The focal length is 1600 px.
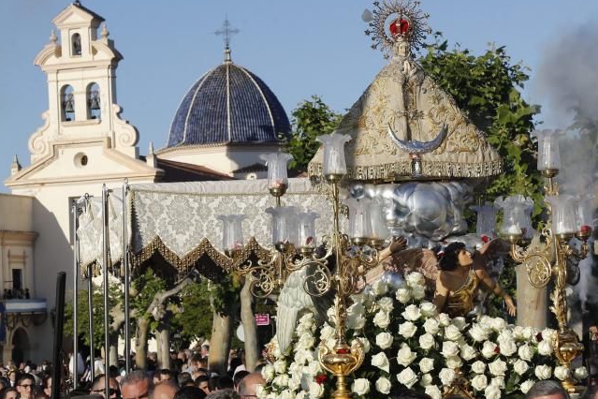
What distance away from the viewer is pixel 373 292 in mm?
10981

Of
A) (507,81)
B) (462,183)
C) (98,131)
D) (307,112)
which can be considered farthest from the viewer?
(98,131)

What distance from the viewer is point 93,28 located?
76.3m

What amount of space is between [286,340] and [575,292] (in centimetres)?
1278

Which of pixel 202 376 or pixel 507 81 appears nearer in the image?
pixel 202 376

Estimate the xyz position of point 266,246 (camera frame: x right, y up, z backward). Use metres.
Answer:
(-0.38, -0.55, -18.75)

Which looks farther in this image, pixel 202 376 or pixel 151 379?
pixel 202 376

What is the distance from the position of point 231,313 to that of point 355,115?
22.7 m

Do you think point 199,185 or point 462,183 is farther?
point 199,185

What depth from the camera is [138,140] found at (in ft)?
261

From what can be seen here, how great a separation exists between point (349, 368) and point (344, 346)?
0.15 metres

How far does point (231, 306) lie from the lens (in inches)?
1388

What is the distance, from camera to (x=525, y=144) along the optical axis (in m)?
18.7

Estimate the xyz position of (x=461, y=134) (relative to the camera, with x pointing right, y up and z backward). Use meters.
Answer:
(1.34, 0.54, -13.19)

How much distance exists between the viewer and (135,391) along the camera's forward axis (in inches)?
419

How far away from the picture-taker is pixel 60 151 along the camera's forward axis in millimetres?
79784

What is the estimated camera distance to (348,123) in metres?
13.2

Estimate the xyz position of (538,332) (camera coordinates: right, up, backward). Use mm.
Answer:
(1636, -904, -10917)

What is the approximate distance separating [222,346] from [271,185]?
71.4 feet

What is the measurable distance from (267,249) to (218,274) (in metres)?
4.41

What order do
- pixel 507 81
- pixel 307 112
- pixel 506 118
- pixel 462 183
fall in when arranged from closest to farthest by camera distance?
1. pixel 462 183
2. pixel 506 118
3. pixel 507 81
4. pixel 307 112

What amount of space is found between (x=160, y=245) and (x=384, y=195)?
6454 millimetres

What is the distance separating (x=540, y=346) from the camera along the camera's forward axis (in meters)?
10.6
